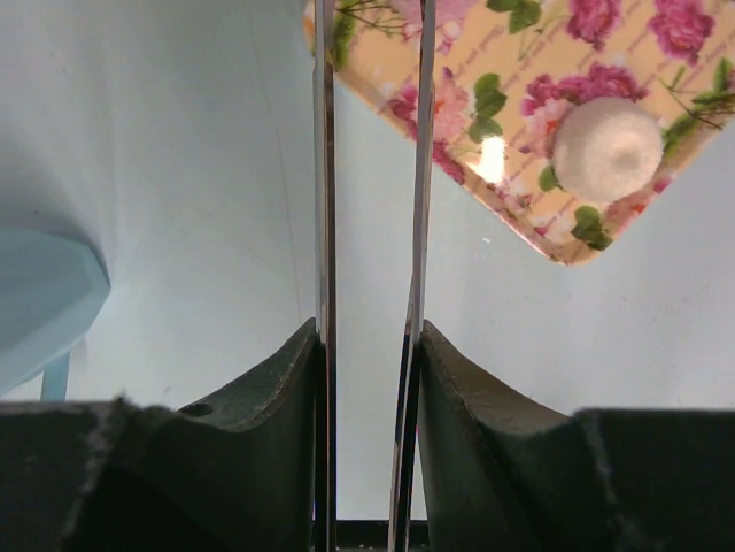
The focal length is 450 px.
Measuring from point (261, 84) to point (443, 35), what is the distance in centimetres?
10.4

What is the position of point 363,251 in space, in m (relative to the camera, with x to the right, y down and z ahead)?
(-0.006, -0.017, 0.278)

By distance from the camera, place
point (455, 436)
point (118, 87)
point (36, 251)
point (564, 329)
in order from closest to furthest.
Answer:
point (455, 436), point (36, 251), point (118, 87), point (564, 329)

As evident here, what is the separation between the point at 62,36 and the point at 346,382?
0.262 meters

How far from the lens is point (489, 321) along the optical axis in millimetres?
293

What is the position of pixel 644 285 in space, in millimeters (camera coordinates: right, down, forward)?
(174, 5, 284)

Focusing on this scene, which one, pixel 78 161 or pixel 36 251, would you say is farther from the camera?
pixel 78 161

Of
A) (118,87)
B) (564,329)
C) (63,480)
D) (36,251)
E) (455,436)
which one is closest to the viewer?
(63,480)

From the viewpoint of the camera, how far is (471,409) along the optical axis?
0.076 meters

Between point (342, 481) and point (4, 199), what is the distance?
290mm

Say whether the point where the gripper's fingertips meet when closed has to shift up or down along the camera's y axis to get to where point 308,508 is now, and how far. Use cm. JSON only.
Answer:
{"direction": "down", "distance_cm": 4.0}

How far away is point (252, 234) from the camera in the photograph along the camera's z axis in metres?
0.276

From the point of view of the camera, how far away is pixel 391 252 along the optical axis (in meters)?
0.278

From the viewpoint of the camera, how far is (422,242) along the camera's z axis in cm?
27.5

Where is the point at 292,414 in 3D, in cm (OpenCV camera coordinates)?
(-1.6, 2.7, 9.1)

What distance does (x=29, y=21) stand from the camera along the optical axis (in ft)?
0.797

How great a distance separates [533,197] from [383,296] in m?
0.109

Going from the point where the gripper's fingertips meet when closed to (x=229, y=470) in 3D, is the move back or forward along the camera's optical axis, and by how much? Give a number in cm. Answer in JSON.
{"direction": "back", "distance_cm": 9.6}

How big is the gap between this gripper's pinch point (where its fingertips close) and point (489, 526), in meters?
0.088

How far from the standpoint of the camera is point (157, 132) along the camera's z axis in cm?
25.9

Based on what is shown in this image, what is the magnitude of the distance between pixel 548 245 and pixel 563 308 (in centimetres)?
4.9

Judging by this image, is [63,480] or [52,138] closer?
[63,480]

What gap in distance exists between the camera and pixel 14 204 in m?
0.271

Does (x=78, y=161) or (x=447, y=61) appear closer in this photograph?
(x=447, y=61)

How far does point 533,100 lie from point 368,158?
9.8cm

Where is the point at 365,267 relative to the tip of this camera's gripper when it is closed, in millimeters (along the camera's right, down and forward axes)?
(-3, -24, 132)

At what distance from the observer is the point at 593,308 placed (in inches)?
11.40
